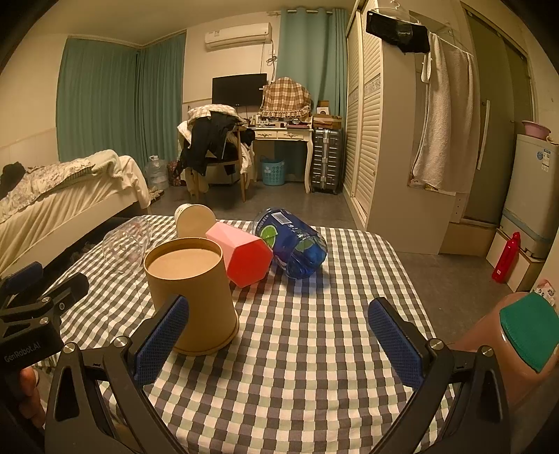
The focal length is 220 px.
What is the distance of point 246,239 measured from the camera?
0.829 feet

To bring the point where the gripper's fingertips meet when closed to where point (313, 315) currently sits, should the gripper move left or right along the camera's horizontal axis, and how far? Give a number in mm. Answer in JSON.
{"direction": "right", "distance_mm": 37}

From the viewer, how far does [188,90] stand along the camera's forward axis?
2323mm

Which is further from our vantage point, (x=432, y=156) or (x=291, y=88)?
(x=291, y=88)

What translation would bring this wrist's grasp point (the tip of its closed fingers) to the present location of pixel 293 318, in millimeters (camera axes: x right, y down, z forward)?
(15, 55, 92)

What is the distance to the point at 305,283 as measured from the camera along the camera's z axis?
0.275 metres

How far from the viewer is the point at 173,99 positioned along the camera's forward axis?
242.2 cm

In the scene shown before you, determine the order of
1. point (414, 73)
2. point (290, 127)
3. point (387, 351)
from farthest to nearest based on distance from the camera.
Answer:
point (290, 127), point (414, 73), point (387, 351)

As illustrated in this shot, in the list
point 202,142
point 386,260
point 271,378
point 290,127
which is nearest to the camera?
point 271,378

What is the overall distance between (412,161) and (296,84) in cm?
179.9

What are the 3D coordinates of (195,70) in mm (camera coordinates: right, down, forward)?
(-1162, -2265, 2167)

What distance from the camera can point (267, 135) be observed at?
6.778 feet

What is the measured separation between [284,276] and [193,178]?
1835 mm

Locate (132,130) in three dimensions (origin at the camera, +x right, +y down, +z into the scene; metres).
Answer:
(-2.334, -1.657, 2.542)

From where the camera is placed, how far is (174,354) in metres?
0.165

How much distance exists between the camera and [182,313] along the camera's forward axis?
0.092 m

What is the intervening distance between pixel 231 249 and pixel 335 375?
0.172 metres

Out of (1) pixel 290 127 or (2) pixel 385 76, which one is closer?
(2) pixel 385 76

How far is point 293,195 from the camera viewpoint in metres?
2.189

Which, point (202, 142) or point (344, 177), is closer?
point (202, 142)

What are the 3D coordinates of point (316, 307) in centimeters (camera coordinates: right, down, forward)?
(4.3, 8.5, 23.6)

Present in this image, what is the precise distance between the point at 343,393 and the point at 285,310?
11.5cm

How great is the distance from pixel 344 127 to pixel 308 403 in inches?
101.51

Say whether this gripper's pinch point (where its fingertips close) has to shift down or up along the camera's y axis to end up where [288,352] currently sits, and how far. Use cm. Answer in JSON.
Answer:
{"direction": "down", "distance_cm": 7.5}

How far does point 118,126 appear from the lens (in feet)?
7.302

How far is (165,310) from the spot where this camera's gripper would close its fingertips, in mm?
70

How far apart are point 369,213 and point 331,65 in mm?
2004
